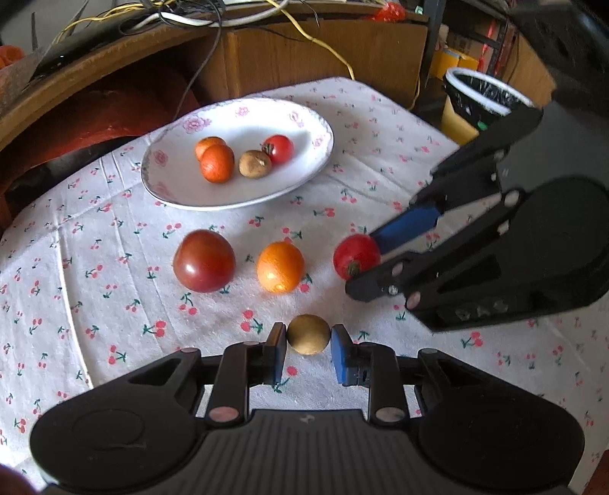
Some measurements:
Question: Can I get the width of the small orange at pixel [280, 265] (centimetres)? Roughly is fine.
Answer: roughly 3 cm

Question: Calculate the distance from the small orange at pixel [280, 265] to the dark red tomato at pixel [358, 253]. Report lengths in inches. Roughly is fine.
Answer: Approximately 2 in.

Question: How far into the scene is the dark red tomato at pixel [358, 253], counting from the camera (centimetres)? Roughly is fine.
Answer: Maybe 17 cm.

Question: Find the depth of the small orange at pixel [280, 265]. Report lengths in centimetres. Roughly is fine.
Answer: Approximately 18 cm.

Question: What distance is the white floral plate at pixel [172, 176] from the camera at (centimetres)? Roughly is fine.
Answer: It's about 24 cm away.

